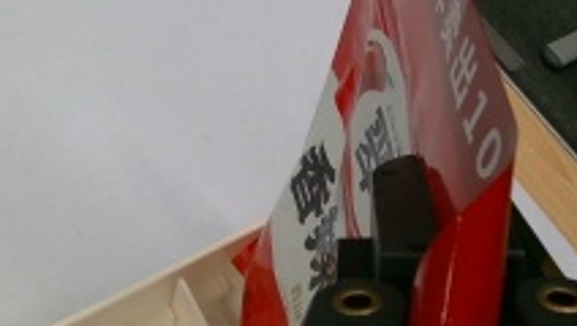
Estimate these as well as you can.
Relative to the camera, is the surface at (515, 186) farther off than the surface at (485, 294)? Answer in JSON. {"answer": true}
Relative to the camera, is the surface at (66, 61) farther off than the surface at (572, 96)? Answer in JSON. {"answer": false}
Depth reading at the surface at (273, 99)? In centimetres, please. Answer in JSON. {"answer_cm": 38.6}
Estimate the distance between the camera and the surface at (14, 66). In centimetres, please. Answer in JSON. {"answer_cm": 36.4}
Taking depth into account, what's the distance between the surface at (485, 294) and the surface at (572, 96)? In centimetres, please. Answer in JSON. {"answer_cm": 149.9}
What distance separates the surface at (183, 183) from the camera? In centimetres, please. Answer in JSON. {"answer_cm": 34.7}
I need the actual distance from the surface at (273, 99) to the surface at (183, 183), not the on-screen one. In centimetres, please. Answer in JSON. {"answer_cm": 8.2}
